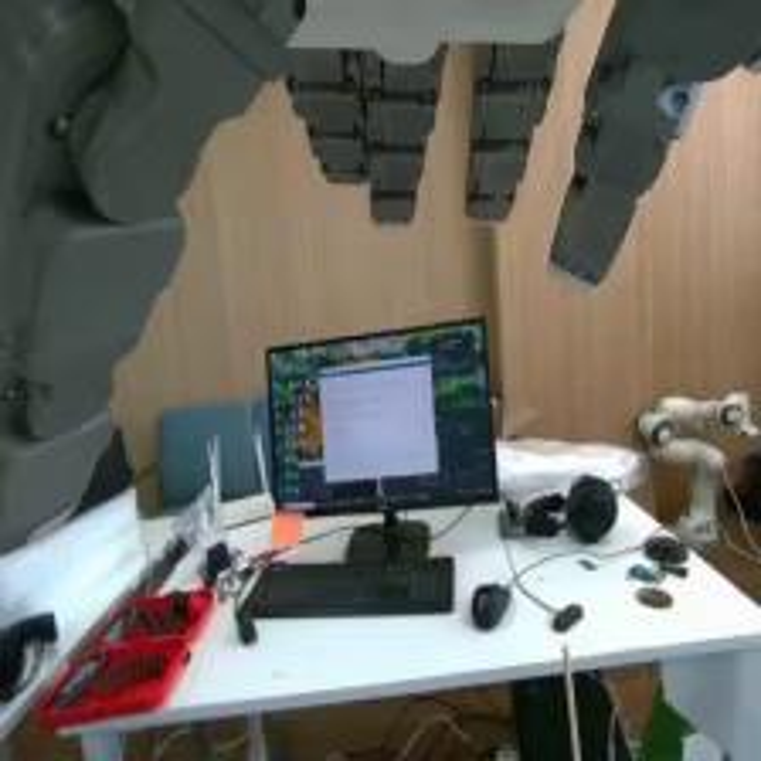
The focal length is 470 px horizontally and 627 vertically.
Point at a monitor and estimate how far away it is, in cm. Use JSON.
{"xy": [388, 422], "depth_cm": 110.7}
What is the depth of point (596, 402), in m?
2.58
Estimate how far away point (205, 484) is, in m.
2.48
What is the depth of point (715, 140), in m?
2.54
